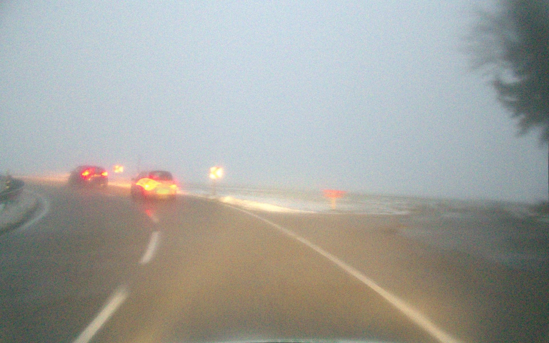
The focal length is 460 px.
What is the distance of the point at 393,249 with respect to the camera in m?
9.35

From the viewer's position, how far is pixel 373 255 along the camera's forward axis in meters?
8.73

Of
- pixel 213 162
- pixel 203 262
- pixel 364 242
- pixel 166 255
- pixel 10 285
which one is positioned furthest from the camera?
pixel 213 162

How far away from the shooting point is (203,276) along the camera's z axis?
7011 mm

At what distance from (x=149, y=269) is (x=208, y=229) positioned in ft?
16.5

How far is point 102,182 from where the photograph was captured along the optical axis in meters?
30.7

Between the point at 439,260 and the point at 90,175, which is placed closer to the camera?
the point at 439,260

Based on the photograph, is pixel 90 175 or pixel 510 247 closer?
pixel 510 247

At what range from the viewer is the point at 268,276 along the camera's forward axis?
278 inches

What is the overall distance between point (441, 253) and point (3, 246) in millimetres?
8939

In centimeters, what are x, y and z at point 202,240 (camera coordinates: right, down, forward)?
(-177, 158, 1060)

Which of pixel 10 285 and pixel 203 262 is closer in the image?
pixel 10 285

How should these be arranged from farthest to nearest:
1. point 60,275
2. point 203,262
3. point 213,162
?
point 213,162, point 203,262, point 60,275

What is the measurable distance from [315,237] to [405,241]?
2.10 metres

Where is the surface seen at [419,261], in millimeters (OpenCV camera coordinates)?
(2427, 1533, 7965)

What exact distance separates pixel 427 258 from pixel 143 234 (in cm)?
681

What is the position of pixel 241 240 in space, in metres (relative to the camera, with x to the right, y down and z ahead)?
(-0.84, 1.55, 10.43)

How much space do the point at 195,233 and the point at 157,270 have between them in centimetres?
444

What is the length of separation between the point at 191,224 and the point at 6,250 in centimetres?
491

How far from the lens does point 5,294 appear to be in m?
6.06

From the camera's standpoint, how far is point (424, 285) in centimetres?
641

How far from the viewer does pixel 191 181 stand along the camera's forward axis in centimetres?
2472

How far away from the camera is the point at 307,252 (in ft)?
30.0
